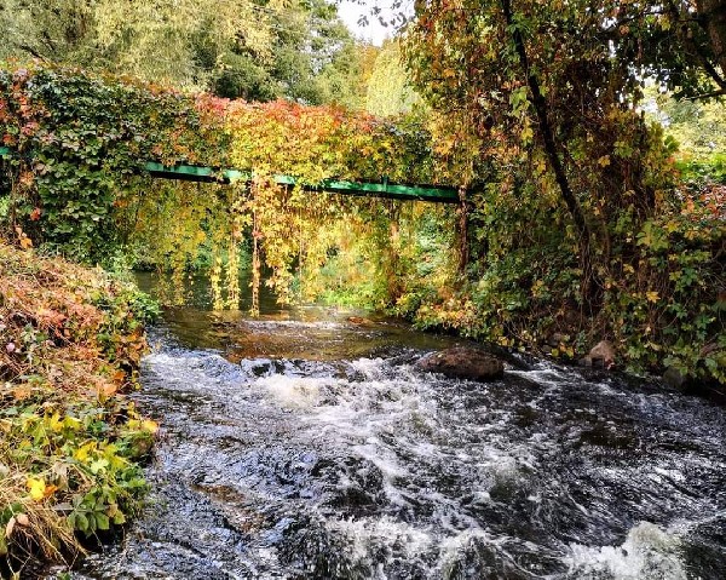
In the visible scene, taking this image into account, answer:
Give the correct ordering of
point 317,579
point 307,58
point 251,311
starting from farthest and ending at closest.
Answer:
point 307,58 > point 251,311 > point 317,579

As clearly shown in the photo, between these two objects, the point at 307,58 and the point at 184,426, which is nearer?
the point at 184,426

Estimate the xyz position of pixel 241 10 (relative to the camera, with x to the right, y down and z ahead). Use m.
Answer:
(-4.16, -9.56, 19.03)

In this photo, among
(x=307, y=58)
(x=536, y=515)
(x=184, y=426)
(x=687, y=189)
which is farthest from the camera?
(x=307, y=58)

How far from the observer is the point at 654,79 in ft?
24.9

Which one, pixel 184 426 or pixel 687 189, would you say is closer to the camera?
pixel 184 426

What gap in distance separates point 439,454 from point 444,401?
56.8 inches

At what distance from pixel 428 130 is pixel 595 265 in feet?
12.0

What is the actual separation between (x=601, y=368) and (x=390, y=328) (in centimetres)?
389

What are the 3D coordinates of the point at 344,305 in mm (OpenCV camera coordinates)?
(-482, 404, 14297)

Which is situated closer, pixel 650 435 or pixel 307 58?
pixel 650 435

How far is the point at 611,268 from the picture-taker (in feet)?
25.5

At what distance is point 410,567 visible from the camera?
3.06 meters

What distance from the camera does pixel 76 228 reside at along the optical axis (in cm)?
805

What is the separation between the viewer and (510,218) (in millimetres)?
9383

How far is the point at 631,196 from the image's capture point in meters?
7.61

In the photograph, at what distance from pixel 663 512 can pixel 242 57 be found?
74.0 ft

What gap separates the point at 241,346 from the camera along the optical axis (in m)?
8.05

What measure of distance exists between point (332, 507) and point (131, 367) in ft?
9.24

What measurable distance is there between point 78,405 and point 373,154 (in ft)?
23.2

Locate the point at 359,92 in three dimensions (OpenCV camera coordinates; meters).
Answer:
(-0.15, -9.59, 27.08)

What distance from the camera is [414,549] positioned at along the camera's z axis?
3209 millimetres

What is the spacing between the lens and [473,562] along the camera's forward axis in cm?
312
